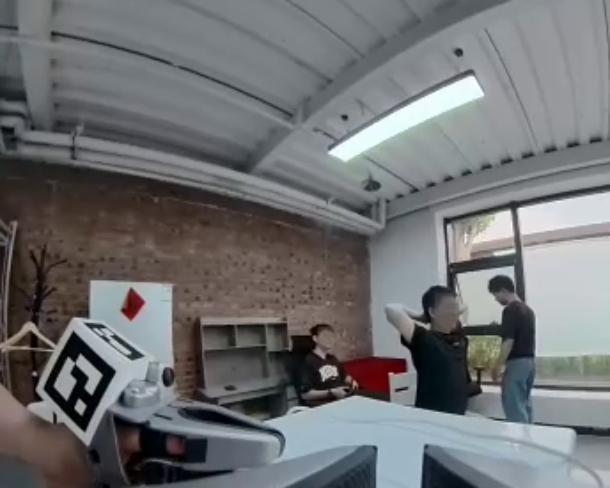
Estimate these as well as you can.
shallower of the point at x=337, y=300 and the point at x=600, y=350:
the point at x=600, y=350
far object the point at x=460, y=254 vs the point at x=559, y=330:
the point at x=460, y=254
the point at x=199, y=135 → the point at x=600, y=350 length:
4.63 m
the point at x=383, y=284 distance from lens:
3.76 m
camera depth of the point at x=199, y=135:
2.70 m
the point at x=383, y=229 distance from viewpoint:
3.97 m
